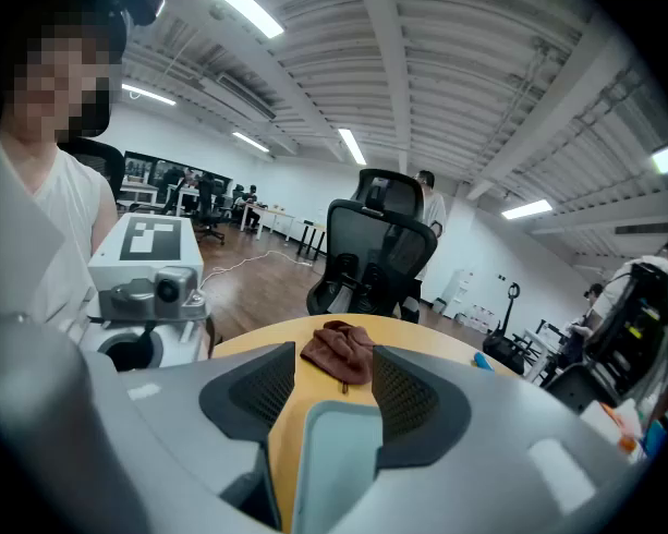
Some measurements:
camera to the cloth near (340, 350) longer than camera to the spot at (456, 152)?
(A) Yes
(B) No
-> B
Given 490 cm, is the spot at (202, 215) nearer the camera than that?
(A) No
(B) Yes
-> B
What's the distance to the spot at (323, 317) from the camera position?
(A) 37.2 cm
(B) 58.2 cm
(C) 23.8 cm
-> A
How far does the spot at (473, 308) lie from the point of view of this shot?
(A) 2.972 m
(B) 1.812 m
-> A
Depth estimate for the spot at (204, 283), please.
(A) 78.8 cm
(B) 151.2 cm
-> B
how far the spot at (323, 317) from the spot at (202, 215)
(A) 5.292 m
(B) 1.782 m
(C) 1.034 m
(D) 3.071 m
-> D
